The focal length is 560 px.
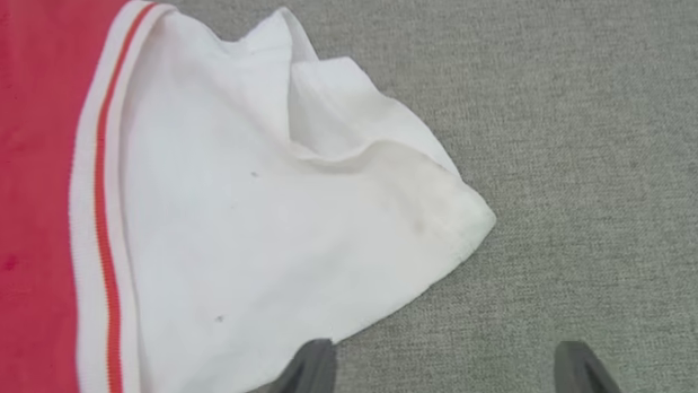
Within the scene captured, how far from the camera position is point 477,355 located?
6.15 inches

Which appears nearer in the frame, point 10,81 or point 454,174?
point 454,174

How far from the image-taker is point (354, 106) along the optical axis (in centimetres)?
17.9

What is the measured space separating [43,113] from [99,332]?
7.9 centimetres

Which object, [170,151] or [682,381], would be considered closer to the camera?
[682,381]

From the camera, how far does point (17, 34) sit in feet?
0.710

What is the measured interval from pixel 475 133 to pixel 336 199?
2.06 inches

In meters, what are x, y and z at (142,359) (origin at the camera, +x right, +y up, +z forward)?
(-0.059, -0.048, 0.168)

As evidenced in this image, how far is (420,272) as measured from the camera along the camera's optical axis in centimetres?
16.5

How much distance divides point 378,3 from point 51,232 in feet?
0.456

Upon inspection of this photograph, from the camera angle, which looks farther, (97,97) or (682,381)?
(97,97)

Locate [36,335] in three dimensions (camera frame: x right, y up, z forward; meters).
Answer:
(-0.090, -0.041, 0.172)

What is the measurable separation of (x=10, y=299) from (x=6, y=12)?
0.349 feet

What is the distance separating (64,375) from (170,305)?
0.034 m

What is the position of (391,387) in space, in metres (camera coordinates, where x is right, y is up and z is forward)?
(0.013, -0.056, 0.158)

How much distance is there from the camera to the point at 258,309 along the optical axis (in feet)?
0.551

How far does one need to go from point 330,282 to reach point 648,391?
0.098 m

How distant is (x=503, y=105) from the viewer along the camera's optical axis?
0.628ft

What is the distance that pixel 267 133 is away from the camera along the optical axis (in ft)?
0.618

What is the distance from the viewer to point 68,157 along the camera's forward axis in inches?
7.69

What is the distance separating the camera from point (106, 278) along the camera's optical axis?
17.9 cm
